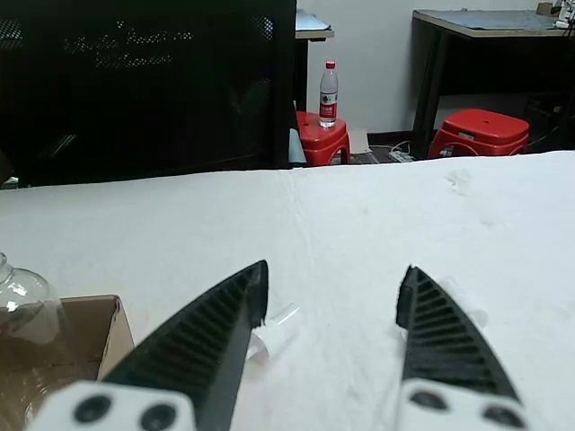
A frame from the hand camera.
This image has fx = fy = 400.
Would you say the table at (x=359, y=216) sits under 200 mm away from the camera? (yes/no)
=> no
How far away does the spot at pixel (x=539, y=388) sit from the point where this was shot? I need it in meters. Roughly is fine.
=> 0.28 m
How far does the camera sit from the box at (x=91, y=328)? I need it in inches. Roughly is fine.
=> 10 in
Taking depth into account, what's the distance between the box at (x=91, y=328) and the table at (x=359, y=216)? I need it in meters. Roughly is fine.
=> 0.29 m
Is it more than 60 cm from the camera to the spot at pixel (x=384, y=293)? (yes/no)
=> no
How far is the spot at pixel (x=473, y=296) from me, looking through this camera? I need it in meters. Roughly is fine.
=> 0.36 m
